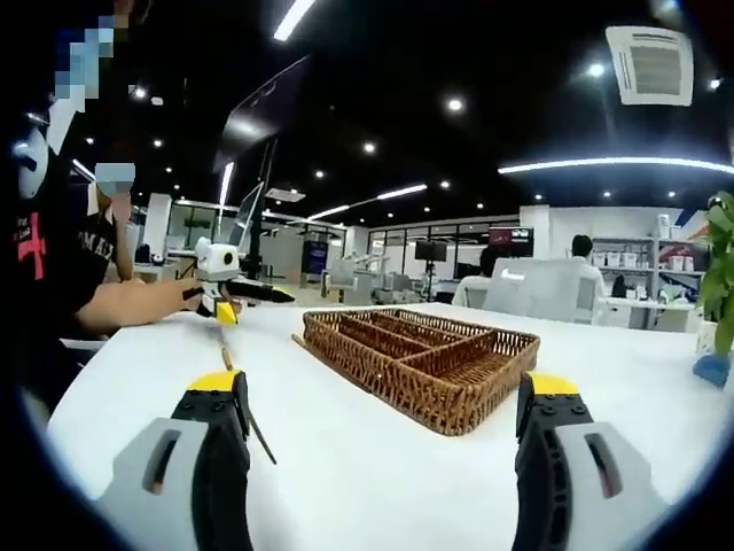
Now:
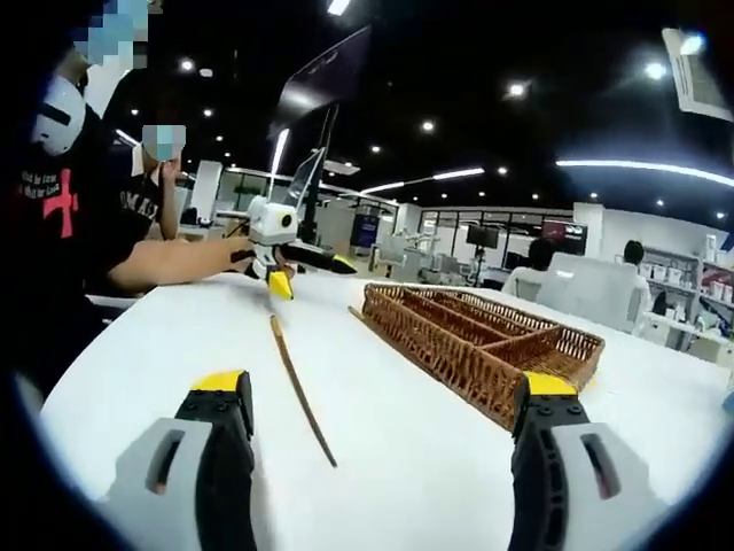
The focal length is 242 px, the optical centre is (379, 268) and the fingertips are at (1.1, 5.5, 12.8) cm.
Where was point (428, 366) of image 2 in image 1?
[359, 381]
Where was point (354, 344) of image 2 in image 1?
[297, 369]
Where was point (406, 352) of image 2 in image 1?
[341, 371]
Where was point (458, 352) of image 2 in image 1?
[379, 366]
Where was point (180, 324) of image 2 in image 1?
[146, 360]
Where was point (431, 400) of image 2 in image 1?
[362, 409]
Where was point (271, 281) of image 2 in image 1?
[218, 312]
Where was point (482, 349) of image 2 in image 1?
[400, 361]
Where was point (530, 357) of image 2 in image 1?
[462, 363]
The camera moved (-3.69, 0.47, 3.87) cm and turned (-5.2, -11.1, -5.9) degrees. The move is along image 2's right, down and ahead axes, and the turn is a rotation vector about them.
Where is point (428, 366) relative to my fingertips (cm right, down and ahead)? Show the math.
In image 1: (359, 381)
Lens distortion: too large to triangulate
Depth: about 24.9 cm
Right of the camera: about 5.4 cm
Down from the camera: about 10.9 cm
From the fingertips = (right, down, depth) - fingertips = (5.4, 10.9, 24.9) - (1.1, 5.5, 12.8) = (4.3, 5.4, 12.1) cm
Is that point where the fingertips would close? no
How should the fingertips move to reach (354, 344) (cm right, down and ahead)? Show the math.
In image 1: (297, 369)
Lens distortion: too large to triangulate
Depth: about 29.9 cm
Right of the camera: about -3.2 cm
Down from the camera: about 9.9 cm
From the fingertips = (right, down, depth) - fingertips = (-3.2, 9.9, 29.9) - (1.1, 5.5, 12.8) = (-4.3, 4.4, 17.1) cm
Is that point where the fingertips would close? no
